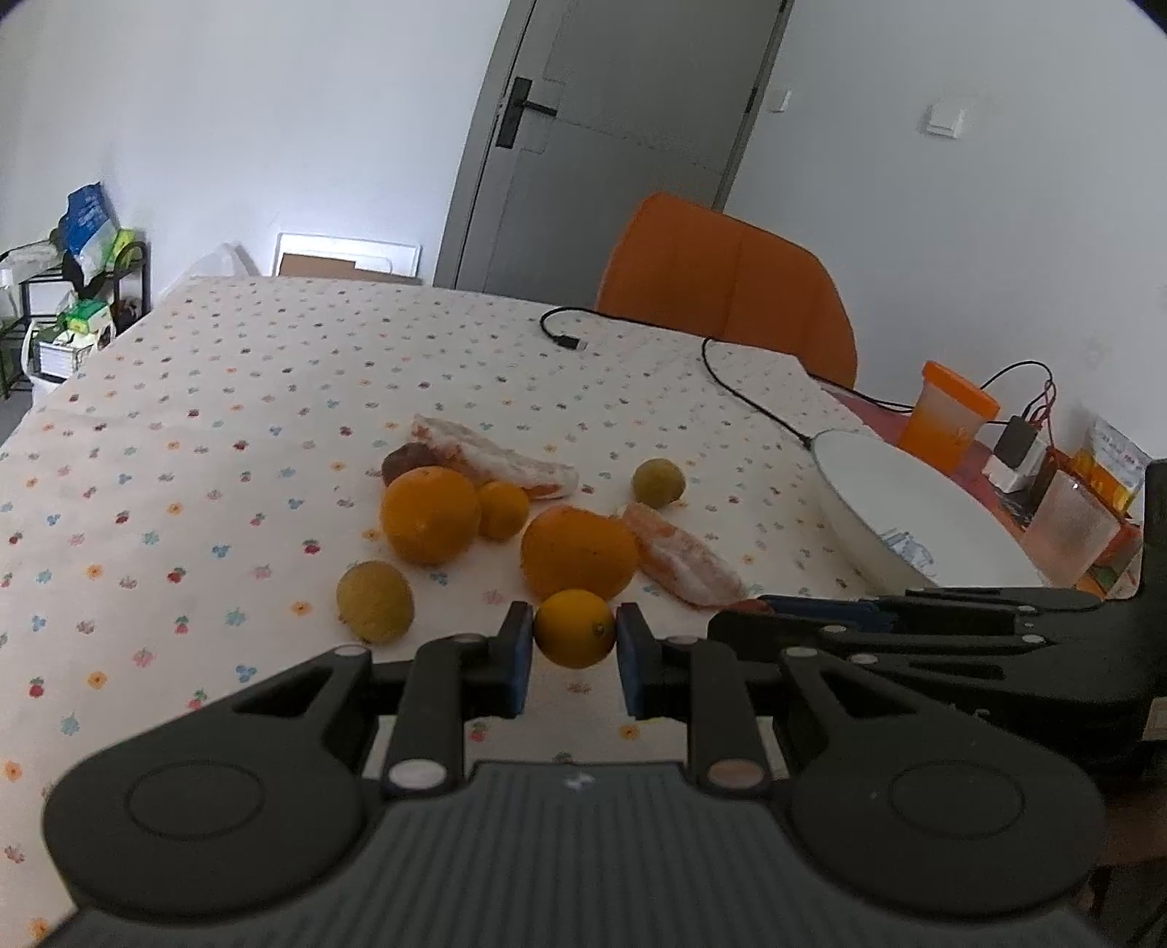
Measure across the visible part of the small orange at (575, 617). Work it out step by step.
Real size ≈ 2.1 cm
Edge pixels: (575, 588), (575, 669)
Size in the image = 669 − 588 = 81 px
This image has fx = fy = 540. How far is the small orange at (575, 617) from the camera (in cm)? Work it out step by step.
Depth = focal length × real size ÷ size in the image = 540 × 2.1 ÷ 81 = 14.0 cm
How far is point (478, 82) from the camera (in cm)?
125.2
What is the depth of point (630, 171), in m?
1.524
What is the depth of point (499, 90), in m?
1.270
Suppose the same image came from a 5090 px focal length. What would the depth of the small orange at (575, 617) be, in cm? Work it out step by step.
Depth = focal length × real size ÷ size in the image = 5090 × 2.1 ÷ 81 = 132.0 cm
